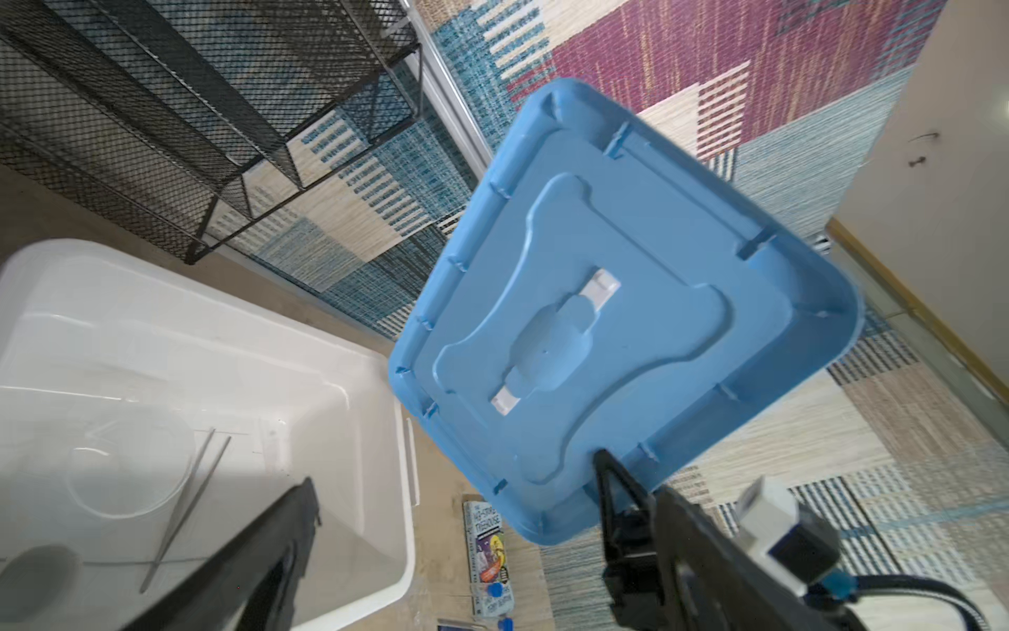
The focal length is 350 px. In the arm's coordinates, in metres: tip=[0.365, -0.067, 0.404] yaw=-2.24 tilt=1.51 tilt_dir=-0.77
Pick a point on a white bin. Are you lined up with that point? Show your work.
White bin: pixel (127, 345)
Going straight down, the gripper lands: below the picture
Gap right in the picture ≈ -0.070 m
Gap up in the picture ≈ 0.185 m
Picture right, in the arm's axes = (cos(yaw), sin(yaw)) = (cos(-2.24), sin(-2.24)) = (-0.620, -0.784)
Picture up, in the arm's axes = (-sin(yaw), cos(yaw)) = (0.784, -0.620)
Move = gap right × picture right + gap up × picture up = -0.070 × (-0.620, -0.784) + 0.185 × (0.784, -0.620) = (0.188, -0.060) m
New position = tip + move = (0.365, -0.067) + (0.188, -0.060) = (0.553, -0.127) m
Length of the move = √(0.188² + (-0.060)²) = 0.197 m
Lined up (within 0.02 m)? 0.197 ≥ 0.02, so no
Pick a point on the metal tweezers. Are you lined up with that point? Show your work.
Metal tweezers: pixel (184, 509)
Going straight down, the gripper lands: below the picture
Gap right in the picture ≈ 0.070 m
Gap up in the picture ≈ 0.141 m
Picture right, in the arm's axes = (cos(yaw), sin(yaw)) = (cos(-2.24), sin(-2.24)) = (-0.620, -0.784)
Picture up, in the arm's axes = (-sin(yaw), cos(yaw)) = (0.784, -0.620)
Move = gap right × picture right + gap up × picture up = 0.070 × (-0.620, -0.784) + 0.141 × (0.784, -0.620) = (0.067, -0.142) m
New position = tip + move = (0.365, -0.067) + (0.067, -0.142) = (0.432, -0.209) m
Length of the move = √(0.067² + (-0.142)²) = 0.157 m
Lined up (within 0.02 m)? 0.157 ≥ 0.02, so no
